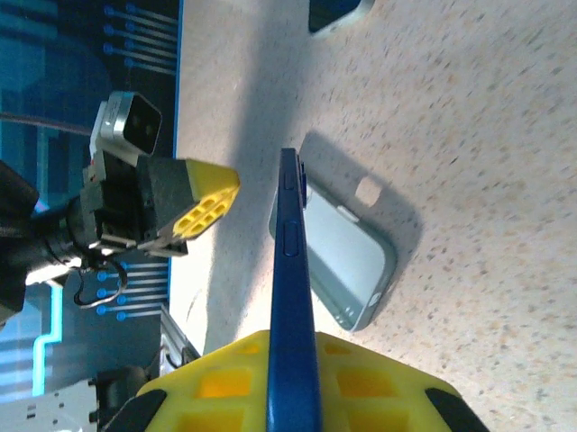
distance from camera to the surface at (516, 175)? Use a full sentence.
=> The distance between the lens and the surface at (516, 175) is 16.5 centimeters.
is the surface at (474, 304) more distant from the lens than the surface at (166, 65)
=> No.
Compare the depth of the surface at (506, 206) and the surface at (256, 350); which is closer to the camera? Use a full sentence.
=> Of the surface at (506, 206) and the surface at (256, 350), the camera is closer to the surface at (256, 350).
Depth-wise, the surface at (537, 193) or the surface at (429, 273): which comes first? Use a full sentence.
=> When the surface at (537, 193) and the surface at (429, 273) are compared by distance to the camera, the closer is the surface at (537, 193).
